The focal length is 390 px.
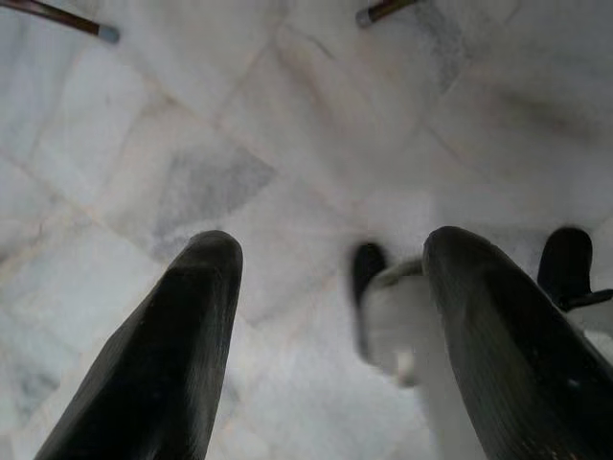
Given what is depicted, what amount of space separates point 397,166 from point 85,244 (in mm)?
562

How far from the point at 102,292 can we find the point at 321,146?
1.540ft

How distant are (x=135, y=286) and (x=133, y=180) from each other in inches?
7.33

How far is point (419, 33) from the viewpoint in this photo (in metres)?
0.627

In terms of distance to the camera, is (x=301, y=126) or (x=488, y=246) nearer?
(x=488, y=246)

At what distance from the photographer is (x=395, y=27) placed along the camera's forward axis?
63.0 cm

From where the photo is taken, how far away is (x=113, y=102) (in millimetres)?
677

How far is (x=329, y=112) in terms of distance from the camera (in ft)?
2.105

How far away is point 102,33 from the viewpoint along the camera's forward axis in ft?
2.125

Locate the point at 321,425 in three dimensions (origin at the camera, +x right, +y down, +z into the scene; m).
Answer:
(0.022, 0.338, 0.665)

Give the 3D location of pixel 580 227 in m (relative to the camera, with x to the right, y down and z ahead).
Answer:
(0.433, -0.002, 0.613)

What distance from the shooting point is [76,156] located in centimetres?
68.6

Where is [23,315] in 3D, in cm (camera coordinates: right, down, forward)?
(-52.8, 16.1, 71.6)

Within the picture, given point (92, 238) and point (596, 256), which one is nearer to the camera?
point (596, 256)

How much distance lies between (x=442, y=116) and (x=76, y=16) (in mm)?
611

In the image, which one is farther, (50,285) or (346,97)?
(50,285)

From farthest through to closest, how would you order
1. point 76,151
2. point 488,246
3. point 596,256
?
point 76,151 → point 596,256 → point 488,246

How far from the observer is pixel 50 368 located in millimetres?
716

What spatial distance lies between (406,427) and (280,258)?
35.5 centimetres

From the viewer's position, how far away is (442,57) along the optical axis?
62.5 cm

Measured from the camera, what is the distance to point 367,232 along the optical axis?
64.3 centimetres

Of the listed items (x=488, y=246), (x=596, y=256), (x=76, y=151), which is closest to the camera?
(x=488, y=246)

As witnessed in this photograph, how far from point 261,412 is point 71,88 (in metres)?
0.663
